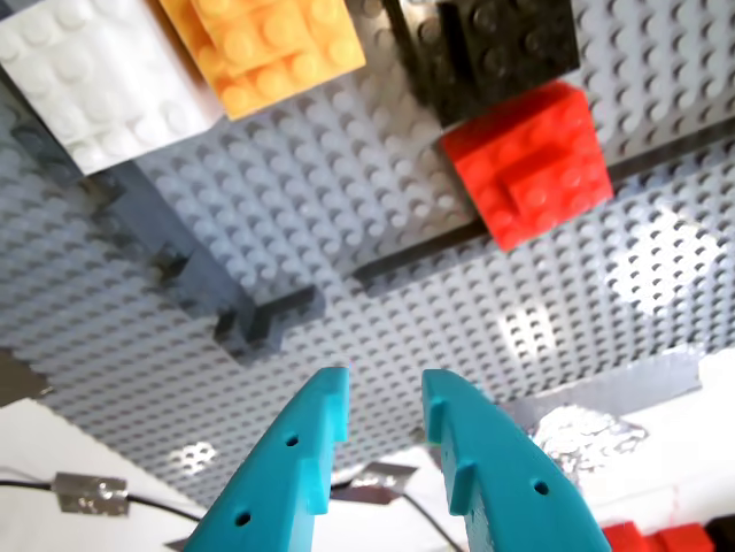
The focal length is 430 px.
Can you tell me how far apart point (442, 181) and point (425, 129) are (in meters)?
0.016

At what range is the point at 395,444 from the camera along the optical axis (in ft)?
0.738

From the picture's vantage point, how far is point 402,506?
267 millimetres

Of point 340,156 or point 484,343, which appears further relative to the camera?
point 484,343

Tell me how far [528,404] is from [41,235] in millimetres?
210

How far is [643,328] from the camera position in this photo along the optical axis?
7.27 inches

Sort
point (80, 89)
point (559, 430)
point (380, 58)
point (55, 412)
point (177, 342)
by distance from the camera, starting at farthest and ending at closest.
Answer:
point (559, 430) → point (55, 412) → point (177, 342) → point (380, 58) → point (80, 89)

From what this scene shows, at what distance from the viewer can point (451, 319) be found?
16.3 centimetres

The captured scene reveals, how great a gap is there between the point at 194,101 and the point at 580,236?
120mm

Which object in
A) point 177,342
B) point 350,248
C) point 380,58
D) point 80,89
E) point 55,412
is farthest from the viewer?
point 55,412

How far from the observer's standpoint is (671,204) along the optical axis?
13.3cm

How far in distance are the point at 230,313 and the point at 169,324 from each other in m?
0.034

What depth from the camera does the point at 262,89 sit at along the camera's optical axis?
0.275ft

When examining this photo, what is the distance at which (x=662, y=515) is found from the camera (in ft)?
1.115

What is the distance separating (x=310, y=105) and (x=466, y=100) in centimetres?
3.9

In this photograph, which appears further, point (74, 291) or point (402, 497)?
point (402, 497)

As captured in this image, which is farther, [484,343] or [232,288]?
[484,343]

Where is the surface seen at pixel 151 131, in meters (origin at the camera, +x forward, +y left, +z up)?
(0.090, 0.042, 0.035)

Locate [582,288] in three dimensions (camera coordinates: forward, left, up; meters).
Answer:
(0.155, -0.081, 0.005)

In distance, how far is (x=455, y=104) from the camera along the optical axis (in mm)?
101

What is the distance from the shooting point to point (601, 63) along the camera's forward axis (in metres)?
0.110

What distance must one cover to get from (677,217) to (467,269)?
64 mm

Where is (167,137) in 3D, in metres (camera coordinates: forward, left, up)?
(0.091, 0.039, 0.035)
